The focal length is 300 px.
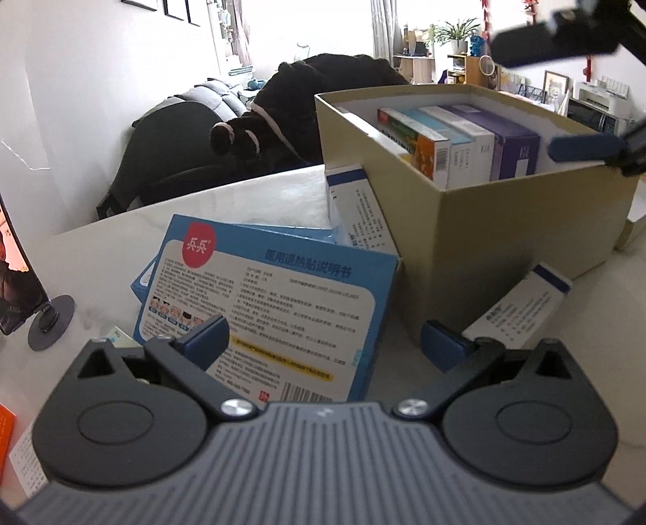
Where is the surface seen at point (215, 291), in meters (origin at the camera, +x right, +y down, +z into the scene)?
(-0.070, 0.025, 0.180)

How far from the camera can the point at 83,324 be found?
0.23 meters

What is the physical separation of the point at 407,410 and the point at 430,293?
0.353 feet

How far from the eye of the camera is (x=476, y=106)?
358mm

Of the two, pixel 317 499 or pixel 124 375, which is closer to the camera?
pixel 317 499

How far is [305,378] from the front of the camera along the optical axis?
0.15m

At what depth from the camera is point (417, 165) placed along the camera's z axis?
28.8cm

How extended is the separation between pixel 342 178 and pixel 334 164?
0.369ft

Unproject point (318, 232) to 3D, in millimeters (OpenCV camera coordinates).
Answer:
(-7, -17, 261)

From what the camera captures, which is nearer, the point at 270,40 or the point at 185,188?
the point at 185,188

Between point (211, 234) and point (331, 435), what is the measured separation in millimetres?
172

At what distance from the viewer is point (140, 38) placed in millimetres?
1017

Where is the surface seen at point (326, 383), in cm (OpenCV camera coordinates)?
(0.0, 6.7, 14.2)

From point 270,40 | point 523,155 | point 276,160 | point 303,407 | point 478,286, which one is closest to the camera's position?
point 303,407

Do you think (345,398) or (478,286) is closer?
(345,398)

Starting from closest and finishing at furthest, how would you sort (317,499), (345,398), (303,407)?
(317,499)
(303,407)
(345,398)

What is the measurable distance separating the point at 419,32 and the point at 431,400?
4825 mm

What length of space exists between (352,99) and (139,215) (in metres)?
0.35

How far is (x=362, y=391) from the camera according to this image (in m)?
0.14

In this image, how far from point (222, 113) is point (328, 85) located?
1.20 metres

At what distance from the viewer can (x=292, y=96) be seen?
81.7 cm

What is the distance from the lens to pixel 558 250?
173mm

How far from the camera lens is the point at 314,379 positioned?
0.473 ft
